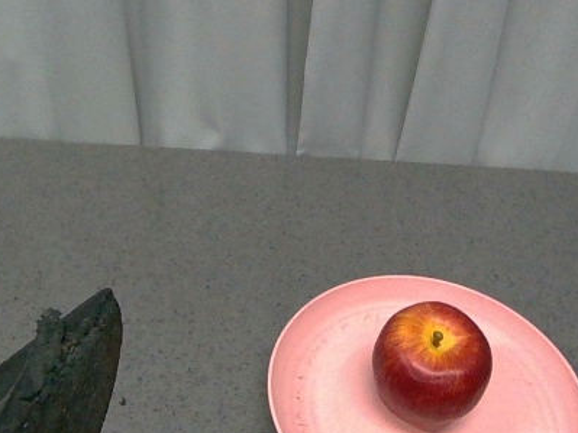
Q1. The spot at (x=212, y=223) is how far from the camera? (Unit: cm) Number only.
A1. 61.1

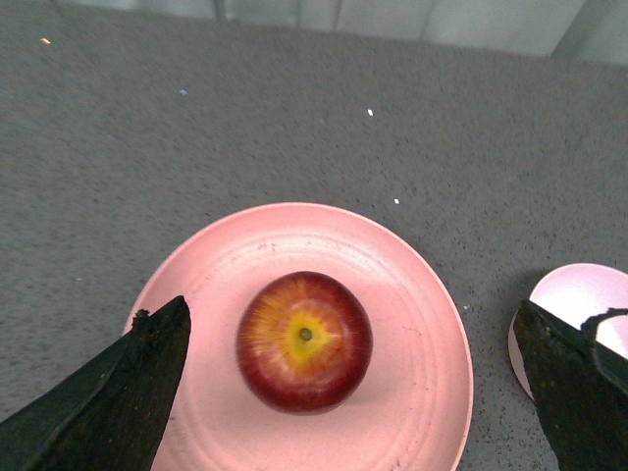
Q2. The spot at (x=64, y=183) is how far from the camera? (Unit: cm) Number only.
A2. 32.2

